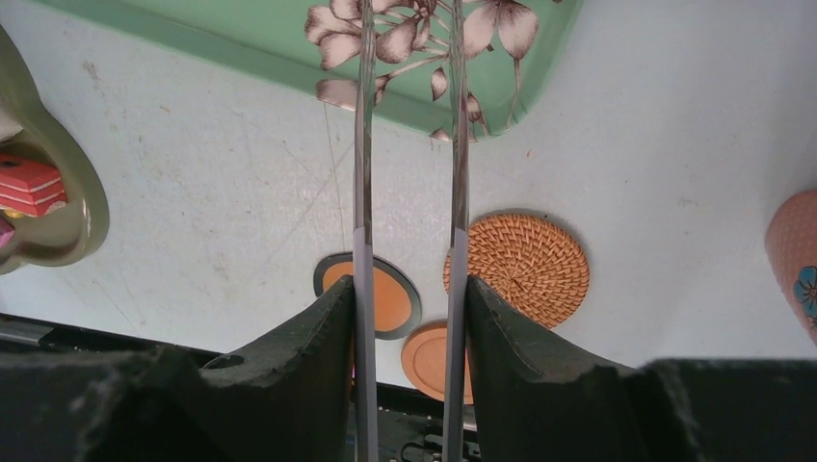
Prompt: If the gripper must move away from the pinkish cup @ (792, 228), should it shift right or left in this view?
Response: Left

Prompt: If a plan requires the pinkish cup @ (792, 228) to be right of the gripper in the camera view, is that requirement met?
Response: Yes

